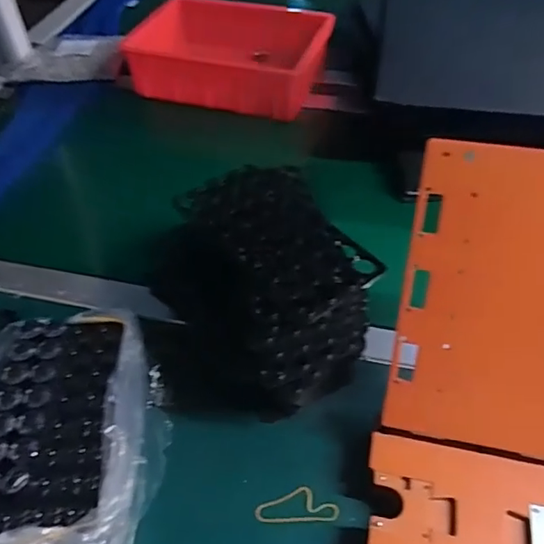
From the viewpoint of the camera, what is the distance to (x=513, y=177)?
1.325 ft

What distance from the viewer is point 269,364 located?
43.8 centimetres

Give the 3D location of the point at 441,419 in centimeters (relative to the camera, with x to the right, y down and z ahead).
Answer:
(13.7, 12.0, 43.3)

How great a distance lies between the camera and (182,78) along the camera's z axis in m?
0.791

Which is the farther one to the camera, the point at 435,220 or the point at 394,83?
the point at 394,83

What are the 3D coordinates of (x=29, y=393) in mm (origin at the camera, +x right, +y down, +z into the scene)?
(-200, 100, 437)

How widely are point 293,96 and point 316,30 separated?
141 millimetres

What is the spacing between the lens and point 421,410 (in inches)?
17.07

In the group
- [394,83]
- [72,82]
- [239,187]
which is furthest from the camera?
[72,82]

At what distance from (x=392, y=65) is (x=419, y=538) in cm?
54.1

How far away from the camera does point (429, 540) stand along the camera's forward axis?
396 millimetres

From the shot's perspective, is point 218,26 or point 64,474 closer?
point 64,474

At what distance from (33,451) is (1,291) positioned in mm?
243

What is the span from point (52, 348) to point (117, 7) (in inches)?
32.52

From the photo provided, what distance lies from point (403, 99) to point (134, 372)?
44.5cm

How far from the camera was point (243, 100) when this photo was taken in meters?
0.786

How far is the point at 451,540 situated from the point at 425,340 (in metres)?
0.148

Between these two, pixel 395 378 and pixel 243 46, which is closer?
pixel 395 378

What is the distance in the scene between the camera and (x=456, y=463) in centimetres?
43.3

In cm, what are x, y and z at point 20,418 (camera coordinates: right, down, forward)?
(-20.2, 11.8, 42.4)

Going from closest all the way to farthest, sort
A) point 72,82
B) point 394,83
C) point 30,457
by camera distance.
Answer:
1. point 30,457
2. point 394,83
3. point 72,82

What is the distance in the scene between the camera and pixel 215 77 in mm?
780

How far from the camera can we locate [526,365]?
0.420 meters
